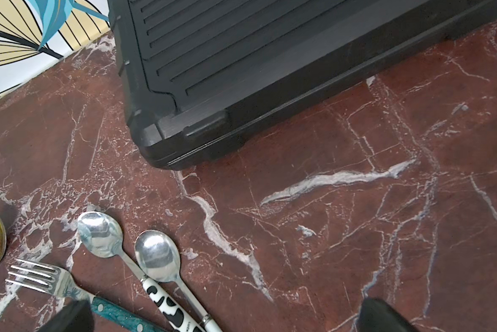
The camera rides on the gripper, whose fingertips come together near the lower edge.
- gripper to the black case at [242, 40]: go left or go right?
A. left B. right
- B. right
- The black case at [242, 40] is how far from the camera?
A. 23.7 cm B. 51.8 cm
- A. 23.7 cm
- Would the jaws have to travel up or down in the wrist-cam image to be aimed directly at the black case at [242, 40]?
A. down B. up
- B. up
